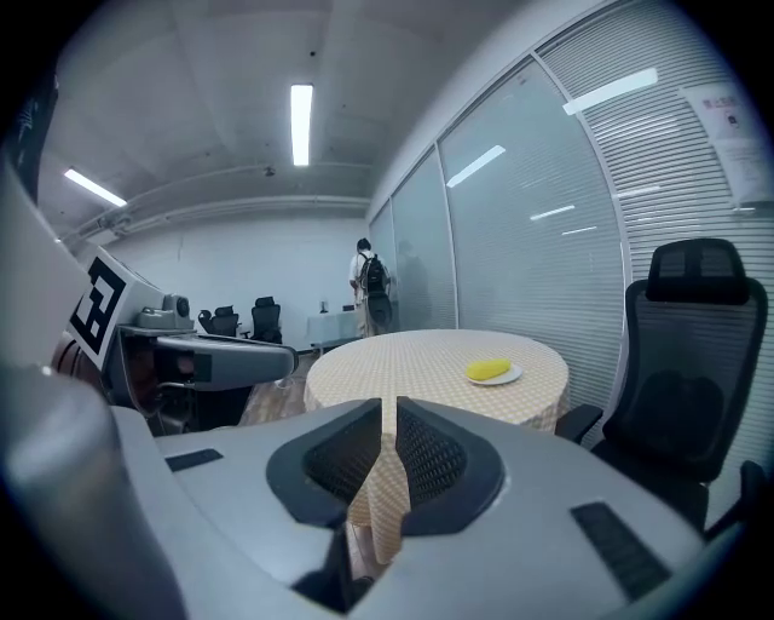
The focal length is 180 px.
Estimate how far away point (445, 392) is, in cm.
41.7
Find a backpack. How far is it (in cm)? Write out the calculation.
Position in the image: (371, 274)
Edge pixels: (372, 257), (372, 292)
Size in the image = 292 - 257 = 35 px
True size ~ 42.4 cm
Distance = focal length * true size / size in the image = 180 * 42.4 / 35 = 218.1 cm
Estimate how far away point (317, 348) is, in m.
3.016
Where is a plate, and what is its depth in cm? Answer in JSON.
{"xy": [517, 371], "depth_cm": 45.5}
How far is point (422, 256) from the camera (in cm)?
176.8
